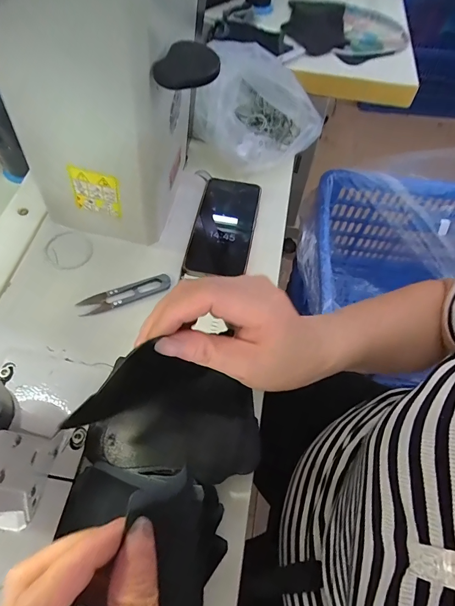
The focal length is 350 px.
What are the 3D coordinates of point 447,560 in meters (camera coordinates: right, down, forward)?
(0.108, 0.127, 0.174)

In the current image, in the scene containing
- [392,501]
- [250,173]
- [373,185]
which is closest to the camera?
[392,501]

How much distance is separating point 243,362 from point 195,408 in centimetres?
11.1

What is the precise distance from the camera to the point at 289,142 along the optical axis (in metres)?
0.543

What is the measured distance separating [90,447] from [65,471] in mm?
39

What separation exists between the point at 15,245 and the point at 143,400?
0.249 metres

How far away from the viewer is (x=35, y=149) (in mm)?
330

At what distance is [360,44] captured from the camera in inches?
25.60

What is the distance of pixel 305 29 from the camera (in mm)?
726

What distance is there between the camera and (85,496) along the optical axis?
268mm

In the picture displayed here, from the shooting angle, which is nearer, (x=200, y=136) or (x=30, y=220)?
(x=30, y=220)

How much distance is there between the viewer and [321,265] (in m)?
0.648

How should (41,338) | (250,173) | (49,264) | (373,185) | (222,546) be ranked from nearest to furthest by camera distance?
(222,546) < (41,338) < (49,264) < (250,173) < (373,185)

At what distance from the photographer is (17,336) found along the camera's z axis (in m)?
0.359

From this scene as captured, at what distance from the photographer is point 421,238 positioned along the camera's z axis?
897mm

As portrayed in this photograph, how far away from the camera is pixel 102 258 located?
0.418 m

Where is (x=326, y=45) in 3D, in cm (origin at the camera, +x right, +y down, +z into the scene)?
(20.7, -53.9, 73.8)

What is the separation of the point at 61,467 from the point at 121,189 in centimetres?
26.6

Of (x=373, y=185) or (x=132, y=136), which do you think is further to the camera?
(x=373, y=185)

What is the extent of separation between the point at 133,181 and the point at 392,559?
35.2cm

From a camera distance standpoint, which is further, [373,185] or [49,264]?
[373,185]

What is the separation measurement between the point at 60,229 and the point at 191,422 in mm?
278

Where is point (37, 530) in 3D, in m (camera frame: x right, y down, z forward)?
(-0.153, 0.183, 0.284)
